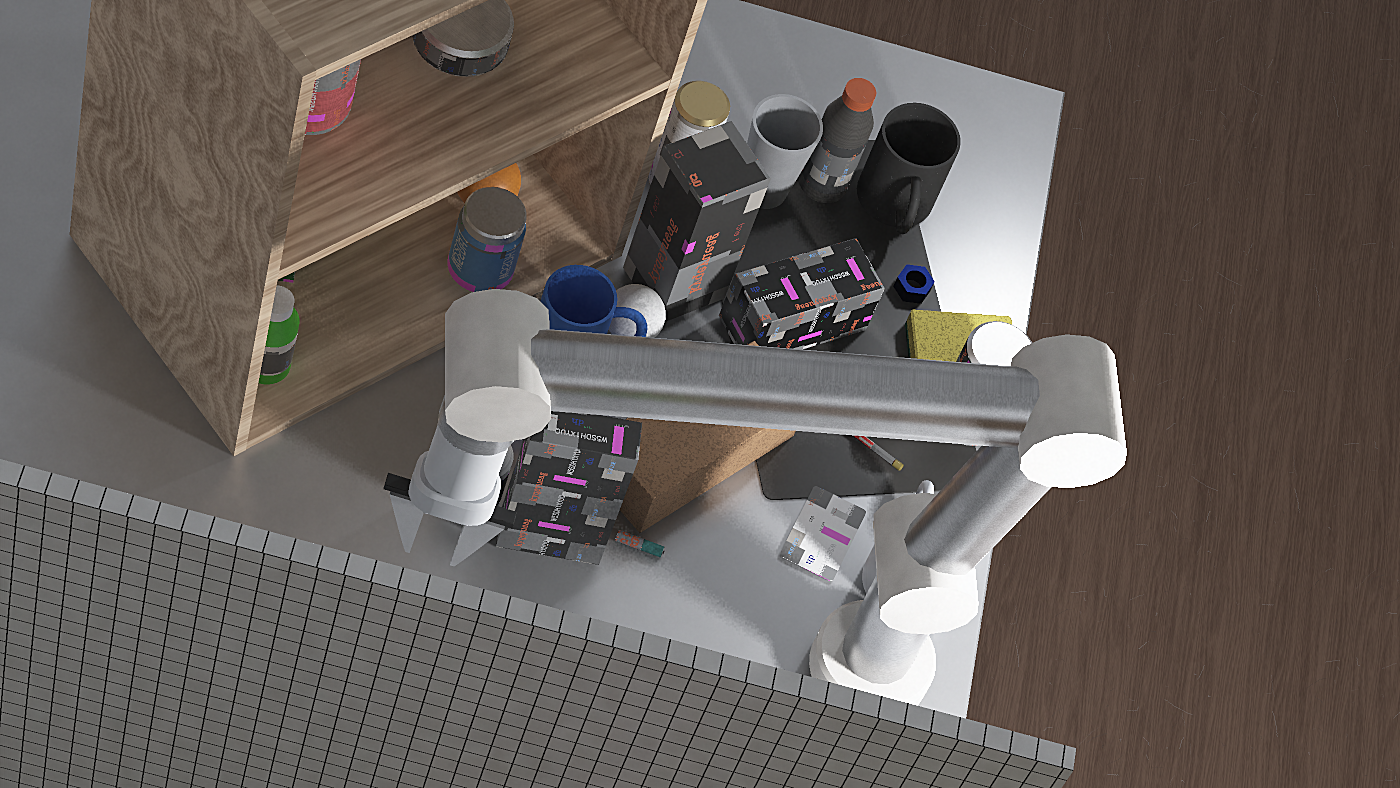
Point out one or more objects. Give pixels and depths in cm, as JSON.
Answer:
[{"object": "battery", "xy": [639, 543], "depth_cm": 305.0}, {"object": "mug", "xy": [908, 165], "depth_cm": 322.8}]

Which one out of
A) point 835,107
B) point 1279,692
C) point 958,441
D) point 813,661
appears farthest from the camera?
point 1279,692

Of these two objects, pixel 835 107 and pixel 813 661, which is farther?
pixel 835 107

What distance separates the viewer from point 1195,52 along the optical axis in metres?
4.52

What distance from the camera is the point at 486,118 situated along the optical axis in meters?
2.92

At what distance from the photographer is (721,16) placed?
3.41 m

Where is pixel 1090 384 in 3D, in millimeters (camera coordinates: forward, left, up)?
(2645, -304, 7)

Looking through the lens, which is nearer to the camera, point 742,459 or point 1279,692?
point 742,459

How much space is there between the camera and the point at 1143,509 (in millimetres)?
4110

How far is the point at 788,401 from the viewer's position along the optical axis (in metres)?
2.65

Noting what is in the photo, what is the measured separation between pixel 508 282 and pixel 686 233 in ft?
0.62

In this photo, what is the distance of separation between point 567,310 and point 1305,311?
149.2 centimetres

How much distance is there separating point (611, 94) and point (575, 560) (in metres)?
0.42

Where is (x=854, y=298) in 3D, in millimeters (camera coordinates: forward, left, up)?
(3165, -144, 89)

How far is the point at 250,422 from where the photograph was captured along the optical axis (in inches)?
117.64

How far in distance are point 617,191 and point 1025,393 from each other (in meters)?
0.63

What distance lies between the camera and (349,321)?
122.34 inches

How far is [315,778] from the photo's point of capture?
2824 millimetres
